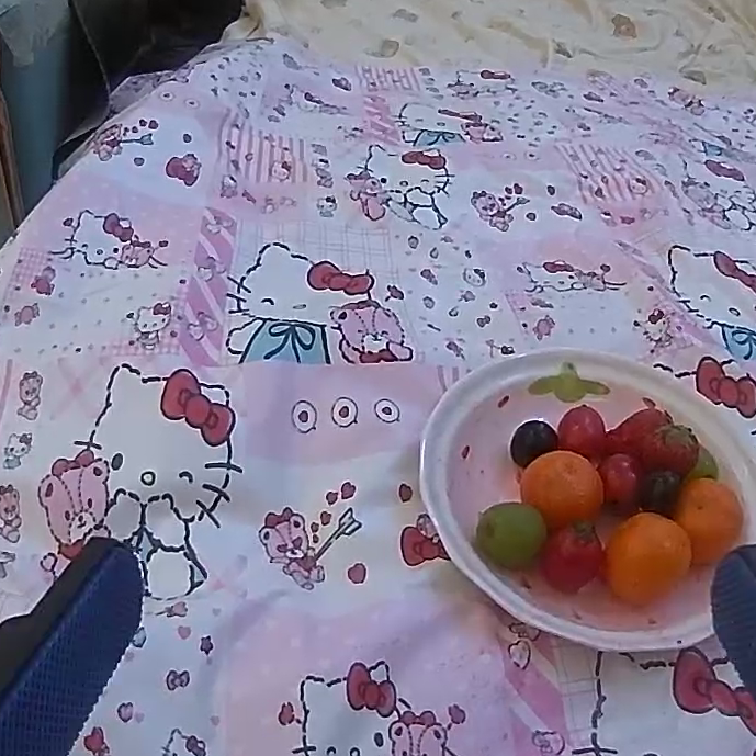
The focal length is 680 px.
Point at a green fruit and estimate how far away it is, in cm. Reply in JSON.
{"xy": [508, 532], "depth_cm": 30.5}
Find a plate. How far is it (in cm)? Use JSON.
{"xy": [465, 463], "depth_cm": 35.7}
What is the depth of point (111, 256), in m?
0.41
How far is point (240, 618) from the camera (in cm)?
25.9
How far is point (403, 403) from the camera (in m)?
0.37
